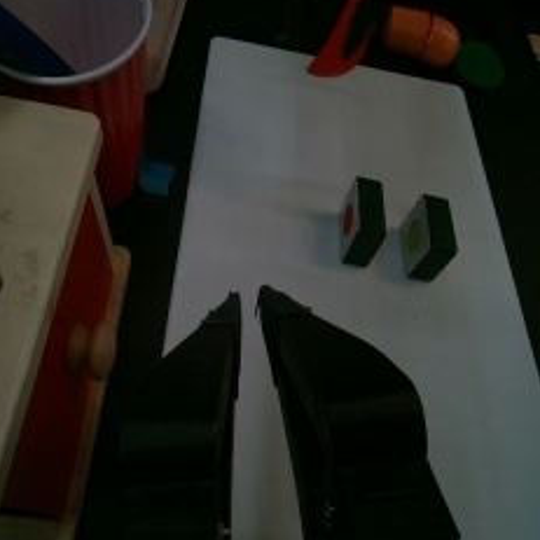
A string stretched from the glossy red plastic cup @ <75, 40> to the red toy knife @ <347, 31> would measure 271 mm.
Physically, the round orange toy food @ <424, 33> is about 75 mm in length.
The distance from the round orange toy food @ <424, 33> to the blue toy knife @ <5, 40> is 357 mm.
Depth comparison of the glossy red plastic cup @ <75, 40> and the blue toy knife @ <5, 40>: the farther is the glossy red plastic cup.
